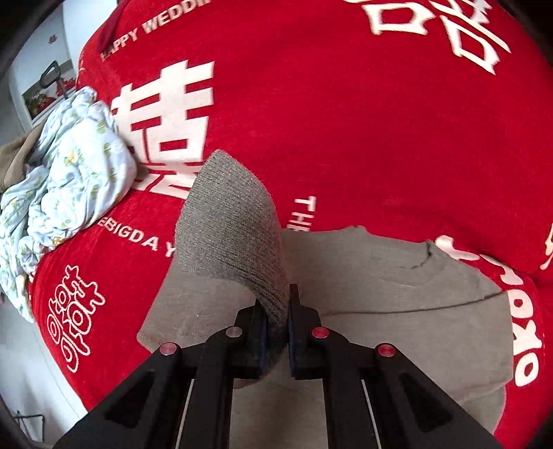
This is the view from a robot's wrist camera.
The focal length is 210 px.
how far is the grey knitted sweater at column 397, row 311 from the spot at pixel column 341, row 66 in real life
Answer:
13.0 inches.
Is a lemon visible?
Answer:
Nope.
